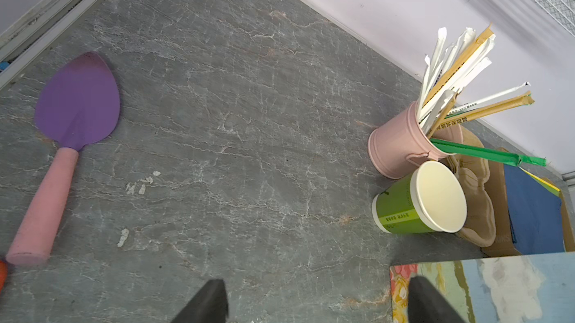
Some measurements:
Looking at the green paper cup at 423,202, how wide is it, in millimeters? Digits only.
80
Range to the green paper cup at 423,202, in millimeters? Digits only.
341
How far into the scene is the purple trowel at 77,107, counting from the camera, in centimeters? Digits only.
30.2
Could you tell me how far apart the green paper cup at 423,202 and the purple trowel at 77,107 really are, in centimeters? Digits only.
41.1
